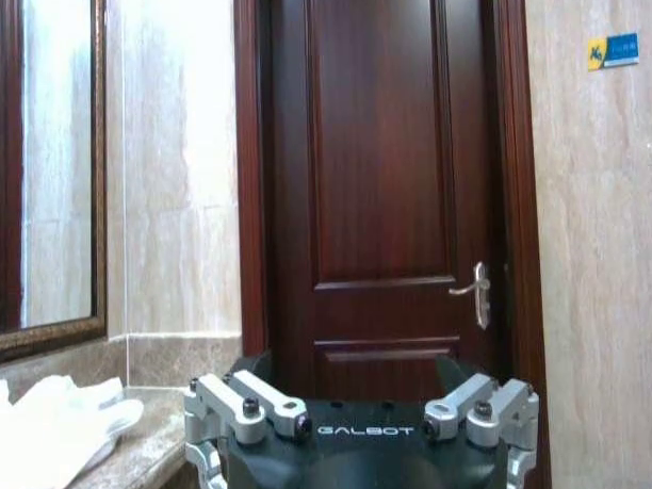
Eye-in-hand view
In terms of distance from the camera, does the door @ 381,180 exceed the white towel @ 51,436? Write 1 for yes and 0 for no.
1
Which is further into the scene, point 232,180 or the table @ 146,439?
point 232,180
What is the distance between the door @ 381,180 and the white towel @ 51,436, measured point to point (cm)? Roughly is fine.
90
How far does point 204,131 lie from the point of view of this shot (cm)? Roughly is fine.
109
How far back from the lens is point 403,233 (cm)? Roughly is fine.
107
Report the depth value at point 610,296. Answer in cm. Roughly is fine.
88
